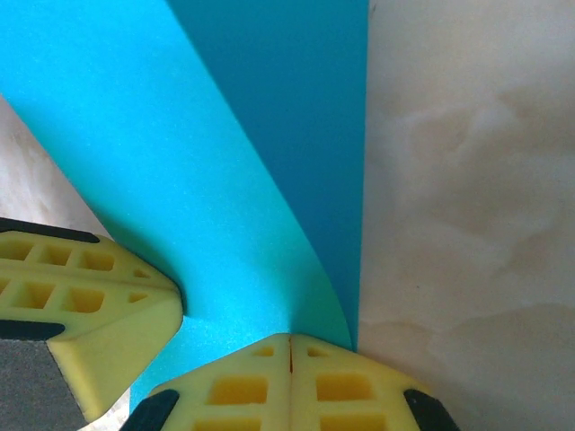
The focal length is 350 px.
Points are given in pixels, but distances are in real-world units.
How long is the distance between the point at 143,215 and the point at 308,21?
0.078 meters

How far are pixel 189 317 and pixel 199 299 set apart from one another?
0.047ft

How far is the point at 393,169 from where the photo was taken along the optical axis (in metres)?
0.064

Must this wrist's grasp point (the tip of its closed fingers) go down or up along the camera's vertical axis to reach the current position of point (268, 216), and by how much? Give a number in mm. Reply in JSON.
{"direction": "up", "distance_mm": 36}

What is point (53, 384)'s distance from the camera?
91mm

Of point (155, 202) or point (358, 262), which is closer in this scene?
point (358, 262)

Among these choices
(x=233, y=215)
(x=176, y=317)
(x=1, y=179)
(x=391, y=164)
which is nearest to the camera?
(x=391, y=164)

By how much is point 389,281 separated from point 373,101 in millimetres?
35

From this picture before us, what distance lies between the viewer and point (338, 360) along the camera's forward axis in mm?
75

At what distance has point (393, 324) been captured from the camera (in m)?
0.073

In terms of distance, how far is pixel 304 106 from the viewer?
7.0cm

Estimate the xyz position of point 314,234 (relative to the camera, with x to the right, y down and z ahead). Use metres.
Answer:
(0.006, 0.003, 0.076)

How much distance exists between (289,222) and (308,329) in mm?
28

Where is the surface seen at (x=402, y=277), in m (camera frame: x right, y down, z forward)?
(0.022, 0.011, 0.069)

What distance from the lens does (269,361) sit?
0.246 ft

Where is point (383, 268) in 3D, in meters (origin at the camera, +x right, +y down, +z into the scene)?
(0.019, 0.010, 0.071)

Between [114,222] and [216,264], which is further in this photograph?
[114,222]

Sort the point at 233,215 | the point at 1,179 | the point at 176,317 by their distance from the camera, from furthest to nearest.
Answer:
the point at 1,179 > the point at 176,317 > the point at 233,215

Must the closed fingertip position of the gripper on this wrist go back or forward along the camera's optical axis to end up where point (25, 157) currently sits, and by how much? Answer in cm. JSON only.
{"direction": "forward", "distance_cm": 8.8}

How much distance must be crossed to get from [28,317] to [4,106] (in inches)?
5.74

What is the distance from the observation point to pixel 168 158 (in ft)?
0.311

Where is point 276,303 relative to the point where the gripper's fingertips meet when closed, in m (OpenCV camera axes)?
(-0.004, -0.014, -0.002)

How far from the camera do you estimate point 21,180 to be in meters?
0.196

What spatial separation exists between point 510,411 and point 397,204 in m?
0.042

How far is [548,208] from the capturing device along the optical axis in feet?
0.168

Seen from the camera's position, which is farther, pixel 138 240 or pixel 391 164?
pixel 138 240

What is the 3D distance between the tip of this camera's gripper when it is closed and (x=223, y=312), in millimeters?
26
